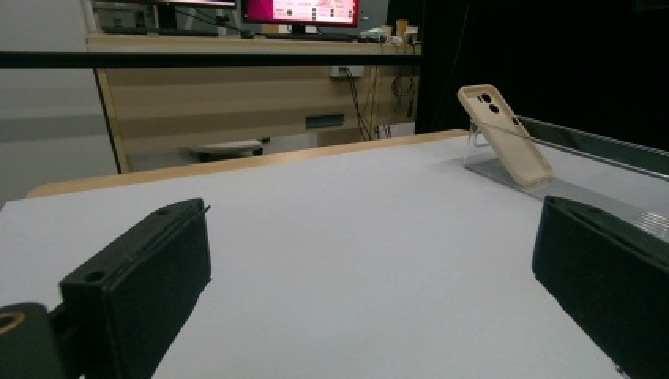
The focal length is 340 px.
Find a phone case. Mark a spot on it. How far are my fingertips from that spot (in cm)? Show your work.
Where the fingertips would meet: pixel (366, 209), depth ≈ 11.2 cm
Phone case: pixel (523, 161), depth ≈ 45.4 cm
Forward = object depth − fingertip depth = 45.4 − 11.2 = 34.2 cm
Right of the fingertips ≈ 24.2 cm
Down from the fingertips ≈ -4.2 cm
Straight-line distance = √(forward² + right² + down²) = √(34.2² + 24.2² + (-4.2)²) = 42.1 cm
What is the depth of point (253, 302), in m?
0.243
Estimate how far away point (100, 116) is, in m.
1.223
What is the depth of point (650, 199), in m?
0.382
